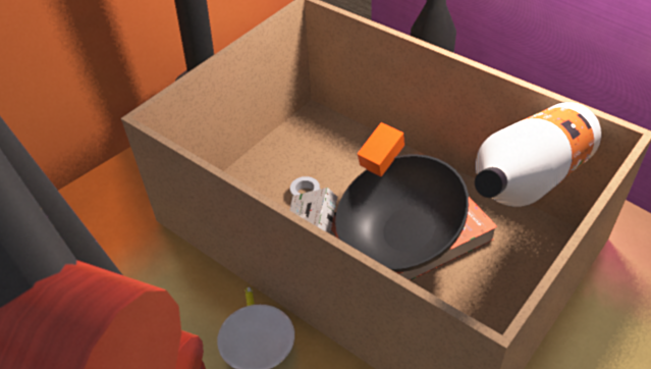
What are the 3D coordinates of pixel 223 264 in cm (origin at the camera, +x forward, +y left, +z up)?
(102.5, 15.6, -12.3)

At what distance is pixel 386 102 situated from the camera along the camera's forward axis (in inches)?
45.80

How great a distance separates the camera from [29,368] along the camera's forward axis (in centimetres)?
27.4

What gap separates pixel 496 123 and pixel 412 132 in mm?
176

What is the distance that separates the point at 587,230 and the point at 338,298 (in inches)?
12.11

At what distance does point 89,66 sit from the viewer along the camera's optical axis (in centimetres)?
117.7

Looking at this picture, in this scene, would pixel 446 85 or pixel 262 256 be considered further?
pixel 446 85

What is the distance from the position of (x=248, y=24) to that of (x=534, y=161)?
33.55 inches

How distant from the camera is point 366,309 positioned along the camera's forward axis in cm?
81.3

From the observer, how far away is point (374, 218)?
102.7cm

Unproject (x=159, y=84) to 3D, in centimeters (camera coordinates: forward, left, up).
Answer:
(131.2, 32.4, 19.6)

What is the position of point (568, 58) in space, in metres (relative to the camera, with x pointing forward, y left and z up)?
(1.252, -0.453, 0.234)

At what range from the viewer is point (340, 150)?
119.5cm

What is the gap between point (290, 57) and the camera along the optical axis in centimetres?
118.4

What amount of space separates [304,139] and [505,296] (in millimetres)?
462

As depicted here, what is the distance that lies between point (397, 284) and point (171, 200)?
1.383 feet

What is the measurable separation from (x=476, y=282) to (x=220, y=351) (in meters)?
0.384

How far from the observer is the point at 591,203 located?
3.293 feet

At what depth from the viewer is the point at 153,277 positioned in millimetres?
1019
